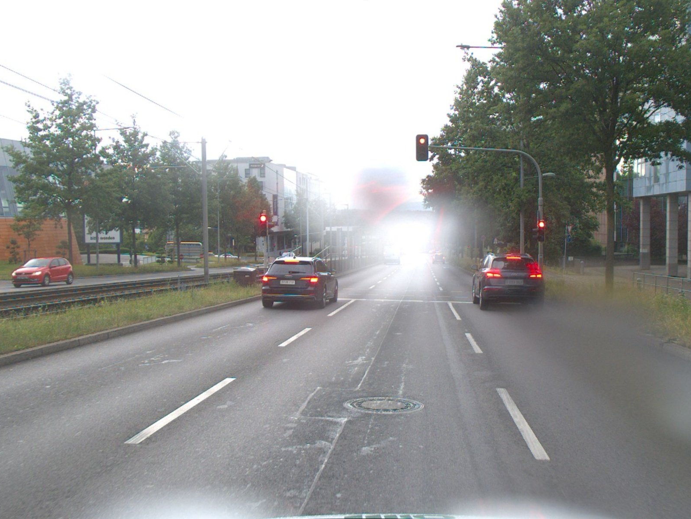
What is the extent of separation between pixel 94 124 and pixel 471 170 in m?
32.3

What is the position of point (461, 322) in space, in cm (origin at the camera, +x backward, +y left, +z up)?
(-1646, -274, -143)

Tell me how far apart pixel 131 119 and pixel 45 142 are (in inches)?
513

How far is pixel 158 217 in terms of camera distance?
65.0m

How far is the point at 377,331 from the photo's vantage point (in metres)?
14.1

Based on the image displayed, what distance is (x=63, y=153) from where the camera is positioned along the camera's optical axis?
50.0 metres

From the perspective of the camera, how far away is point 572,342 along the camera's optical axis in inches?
503

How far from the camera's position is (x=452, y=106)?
128 ft

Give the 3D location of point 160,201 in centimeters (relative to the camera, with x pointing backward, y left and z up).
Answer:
(-6329, 1665, 499)

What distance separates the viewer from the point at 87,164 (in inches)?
2016

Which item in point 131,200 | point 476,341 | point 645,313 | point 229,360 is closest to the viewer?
point 229,360

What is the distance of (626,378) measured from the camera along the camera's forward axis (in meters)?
9.00

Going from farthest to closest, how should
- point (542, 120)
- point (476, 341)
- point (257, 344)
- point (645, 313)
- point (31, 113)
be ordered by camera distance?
point (31, 113)
point (542, 120)
point (645, 313)
point (476, 341)
point (257, 344)

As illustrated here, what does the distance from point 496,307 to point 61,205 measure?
38796 mm

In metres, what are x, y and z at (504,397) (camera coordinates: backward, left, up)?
(-7.69, -1.77, -1.46)

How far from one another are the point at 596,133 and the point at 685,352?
1186cm

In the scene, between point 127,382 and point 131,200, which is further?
point 131,200

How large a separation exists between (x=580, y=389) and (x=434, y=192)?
194ft

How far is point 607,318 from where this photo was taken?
1632 centimetres

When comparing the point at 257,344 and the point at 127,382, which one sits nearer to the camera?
the point at 127,382

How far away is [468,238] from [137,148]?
32.0m

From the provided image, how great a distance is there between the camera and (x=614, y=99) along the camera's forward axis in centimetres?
1971

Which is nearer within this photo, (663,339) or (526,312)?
(663,339)
